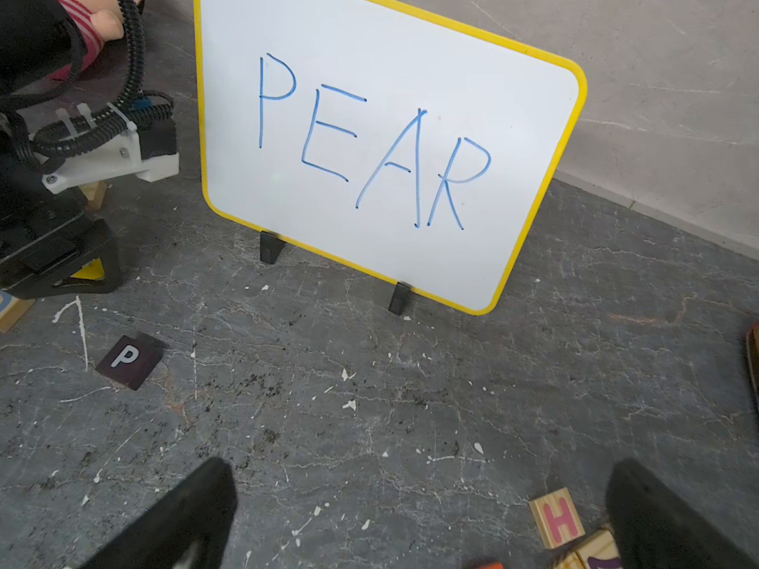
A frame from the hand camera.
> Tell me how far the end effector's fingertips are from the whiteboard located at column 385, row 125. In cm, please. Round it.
~26 centimeters.
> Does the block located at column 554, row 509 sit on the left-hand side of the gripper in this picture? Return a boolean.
False
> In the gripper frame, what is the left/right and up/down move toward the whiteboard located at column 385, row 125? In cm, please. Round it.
Left by 4 centimeters, up by 4 centimeters.
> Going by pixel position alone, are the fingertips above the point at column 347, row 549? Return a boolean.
True.
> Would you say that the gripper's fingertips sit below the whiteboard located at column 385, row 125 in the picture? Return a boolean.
True.
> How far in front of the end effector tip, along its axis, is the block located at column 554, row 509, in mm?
~121 millimeters.
